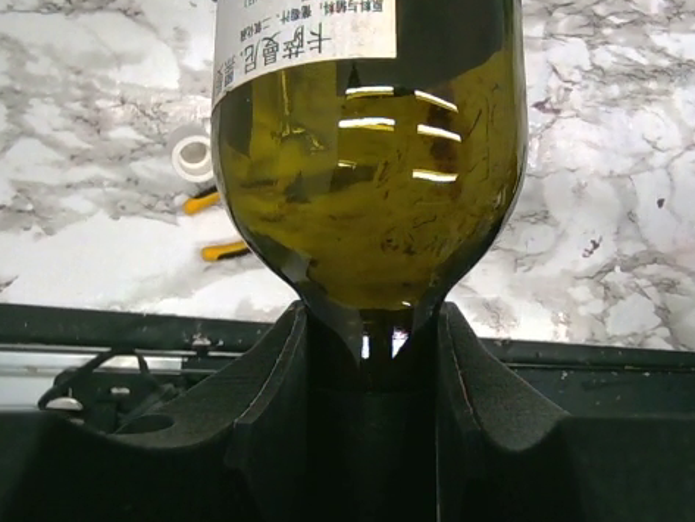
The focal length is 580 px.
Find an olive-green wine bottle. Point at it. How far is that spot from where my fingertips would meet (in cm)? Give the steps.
Where the fingertips would meet: pixel (378, 314), depth: about 14.9 cm
Olive-green wine bottle: pixel (372, 112), depth: about 10.7 cm
Forward = object depth - fingertip depth = 10.7 - 14.9 = -4.2 cm
Right of the fingertips: about 0.1 cm
Down from the fingertips: about -4.3 cm
Distance = sqrt(forward^2 + right^2 + down^2) = sqrt((-4.2)^2 + 0.1^2 + (-4.3)^2) = 6.0 cm
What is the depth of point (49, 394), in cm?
42.3
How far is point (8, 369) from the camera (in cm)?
42.6
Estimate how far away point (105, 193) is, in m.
0.430
